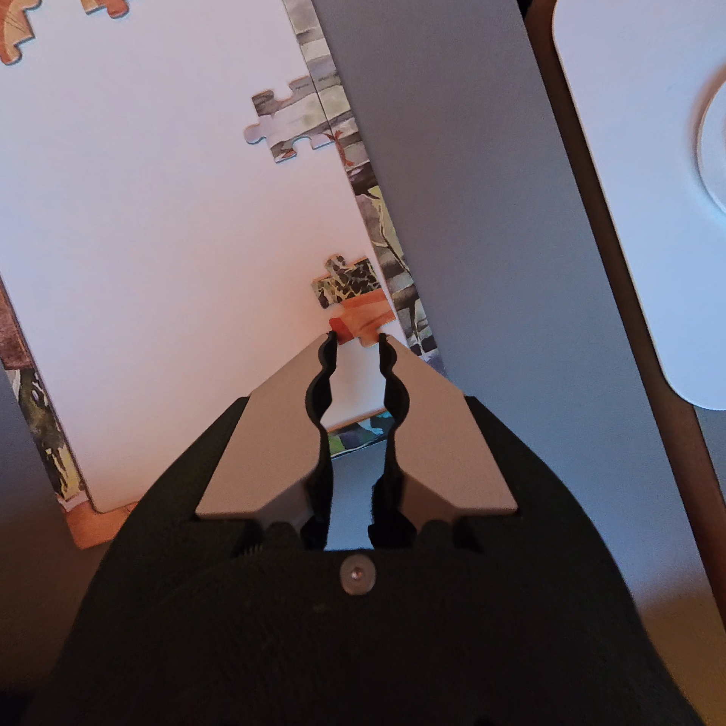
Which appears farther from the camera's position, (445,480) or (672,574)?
(672,574)

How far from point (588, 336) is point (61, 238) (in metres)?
0.277

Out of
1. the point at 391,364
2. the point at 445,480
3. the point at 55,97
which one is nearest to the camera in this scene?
the point at 445,480

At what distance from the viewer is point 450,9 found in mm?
151

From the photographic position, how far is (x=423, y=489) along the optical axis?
6.8 centimetres

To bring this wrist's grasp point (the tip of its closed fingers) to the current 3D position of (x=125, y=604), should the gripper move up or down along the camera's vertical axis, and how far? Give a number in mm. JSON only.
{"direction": "down", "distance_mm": 53}

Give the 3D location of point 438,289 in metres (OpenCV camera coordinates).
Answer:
(0.039, -0.038, 0.157)

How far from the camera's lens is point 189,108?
0.508ft

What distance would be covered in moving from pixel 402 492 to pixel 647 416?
0.527 ft

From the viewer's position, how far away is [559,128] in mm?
155

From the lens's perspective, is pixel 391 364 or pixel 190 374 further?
pixel 190 374

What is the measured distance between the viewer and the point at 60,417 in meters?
0.162

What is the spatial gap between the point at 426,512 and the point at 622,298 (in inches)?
6.44

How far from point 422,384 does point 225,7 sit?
21.2 centimetres

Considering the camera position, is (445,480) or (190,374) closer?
(445,480)

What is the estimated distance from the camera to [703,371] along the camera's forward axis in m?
0.152

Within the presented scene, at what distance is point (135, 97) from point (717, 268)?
11.95 inches

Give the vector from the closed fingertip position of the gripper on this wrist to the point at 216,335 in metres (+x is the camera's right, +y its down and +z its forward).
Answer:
(-0.075, -0.001, 0.006)

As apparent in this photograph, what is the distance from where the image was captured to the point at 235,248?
0.516 feet

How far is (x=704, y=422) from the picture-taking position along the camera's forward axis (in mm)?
156

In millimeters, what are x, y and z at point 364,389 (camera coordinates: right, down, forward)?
(1, 14, 159)

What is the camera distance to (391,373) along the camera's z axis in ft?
0.348

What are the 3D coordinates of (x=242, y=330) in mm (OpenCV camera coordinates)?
(-63, -17, 159)

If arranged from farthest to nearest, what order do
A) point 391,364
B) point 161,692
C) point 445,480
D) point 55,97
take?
1. point 55,97
2. point 391,364
3. point 445,480
4. point 161,692

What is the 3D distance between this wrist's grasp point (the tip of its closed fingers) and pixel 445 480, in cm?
9.5

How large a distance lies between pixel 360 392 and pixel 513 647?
0.121 metres

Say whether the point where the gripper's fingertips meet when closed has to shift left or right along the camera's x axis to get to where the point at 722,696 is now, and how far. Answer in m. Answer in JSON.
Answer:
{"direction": "right", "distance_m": 0.191}
